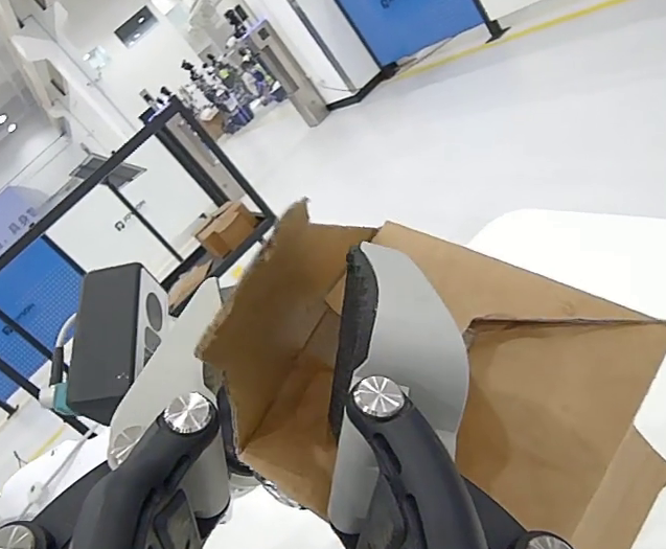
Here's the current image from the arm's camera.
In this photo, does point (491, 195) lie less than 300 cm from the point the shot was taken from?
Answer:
yep
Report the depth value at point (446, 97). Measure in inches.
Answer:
131.9 in
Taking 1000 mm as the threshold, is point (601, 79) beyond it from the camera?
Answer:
yep
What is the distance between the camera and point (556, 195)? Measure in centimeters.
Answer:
185.0 cm
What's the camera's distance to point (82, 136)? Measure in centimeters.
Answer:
524.9 cm
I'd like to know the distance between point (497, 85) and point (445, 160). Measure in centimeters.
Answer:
70.5 cm
